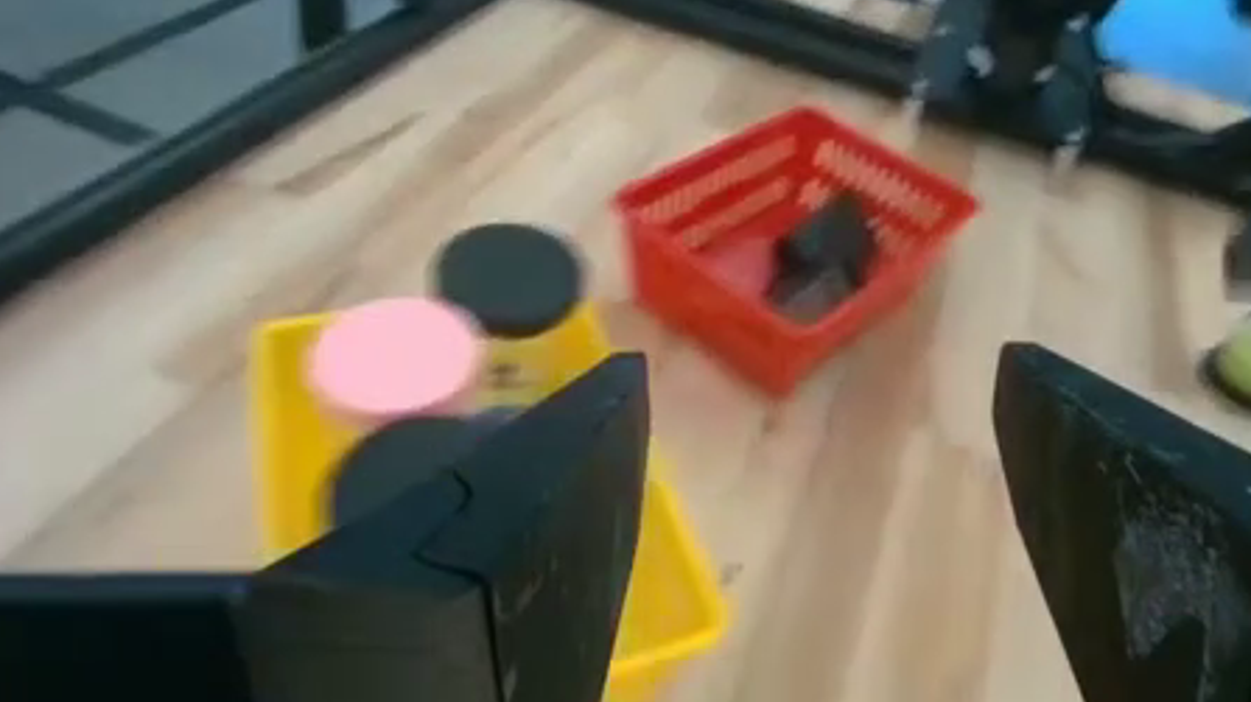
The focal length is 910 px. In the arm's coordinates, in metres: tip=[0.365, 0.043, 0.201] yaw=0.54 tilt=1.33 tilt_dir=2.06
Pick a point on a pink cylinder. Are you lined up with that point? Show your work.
Pink cylinder: at (396, 356)
Spot straight below the gripper: below the picture
Error right in the picture ≈ -0.089 m
Error up in the picture ≈ 0.104 m
Picture right, in the arm's axes = (cos(yaw), sin(yaw)) = (cos(0.54), sin(0.54)) = (0.858, 0.514)
Picture up, in the arm's axes = (-sin(yaw), cos(yaw)) = (-0.514, 0.858)
Move = error right × picture right + error up × picture up = -0.089 × (0.858, 0.514) + 0.104 × (-0.514, 0.858) = (-0.130, 0.043) m
Target = tip + move = (0.365, 0.043) + (-0.130, 0.043) = (0.235, 0.086) m
Distance to move = √((-0.130)² + 0.043²) = 0.137 m
Lined up (within 0.02 m)? 0.137 ≥ 0.02, so no
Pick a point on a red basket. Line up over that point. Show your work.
Red basket: at (899, 183)
Spot straight below the gripper: below the picture
Error right in the picture ≈ 0.095 m
Error up in the picture ≈ 0.326 m
Picture right, in the arm's axes = (cos(yaw), sin(yaw)) = (cos(0.54), sin(0.54)) = (0.858, 0.514)
Picture up, in the arm's axes = (-sin(yaw), cos(yaw)) = (-0.514, 0.858)
Move = error right × picture right + error up × picture up = 0.095 × (0.858, 0.514) + 0.326 × (-0.514, 0.858) = (-0.086, 0.329) m
Target = tip + move = (0.365, 0.043) + (-0.086, 0.329) = (0.279, 0.372) m
Distance to move = √((-0.086)² + 0.329²) = 0.340 m
Lined up to begin with (within 0.02 m)? 0.340 ≥ 0.02, so no
